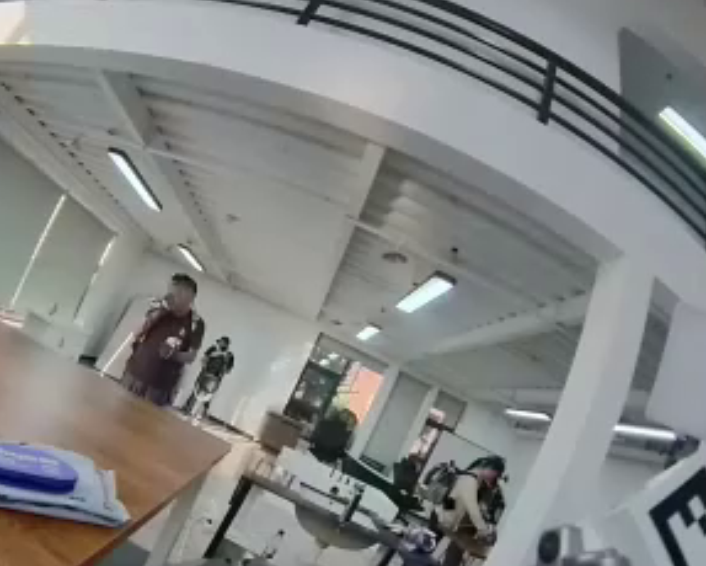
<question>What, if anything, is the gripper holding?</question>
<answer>Nothing visible</answer>
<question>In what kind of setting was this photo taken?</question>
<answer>A large indoor workspace</answer>
<question>between the pack at (15, 471) and point (559, 163) which is further from camera</question>
<answer>point (559, 163)</answer>
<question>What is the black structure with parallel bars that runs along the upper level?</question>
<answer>Railing</answer>
<question>Distance of point (296, 377) from the lens? [feet] Leave out the unit.</question>
<answer>15</answer>
